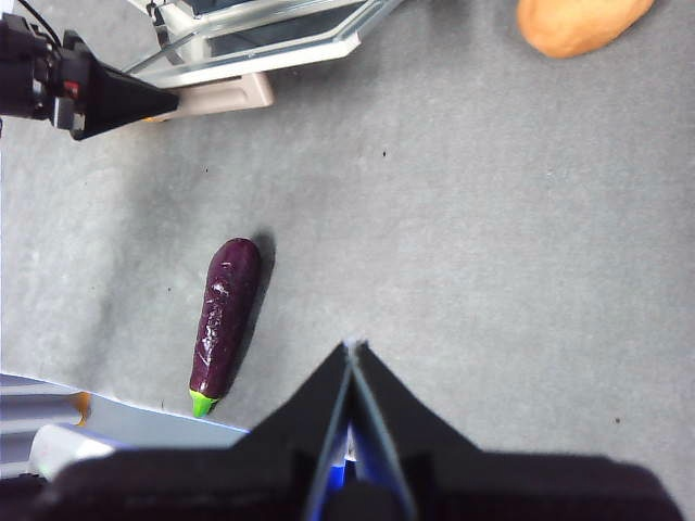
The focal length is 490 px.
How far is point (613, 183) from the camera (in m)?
0.338
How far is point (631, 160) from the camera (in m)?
0.335
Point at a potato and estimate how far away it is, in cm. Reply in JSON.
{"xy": [577, 21], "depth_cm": 32.5}
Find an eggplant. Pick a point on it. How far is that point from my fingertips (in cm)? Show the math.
Where the fingertips would meet: pixel (355, 353), depth ~ 13.4 cm
Eggplant: pixel (226, 316), depth ~ 43.8 cm
Forward = object depth - fingertip depth = 43.8 - 13.4 = 30.4 cm
Right of the fingertips ~ -11.6 cm
Down from the fingertips ~ 2.6 cm
Distance = sqrt(forward**2 + right**2 + down**2) = sqrt(30.4**2 + (-11.6)**2 + 2.6**2) = 32.6 cm
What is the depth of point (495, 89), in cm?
39.3
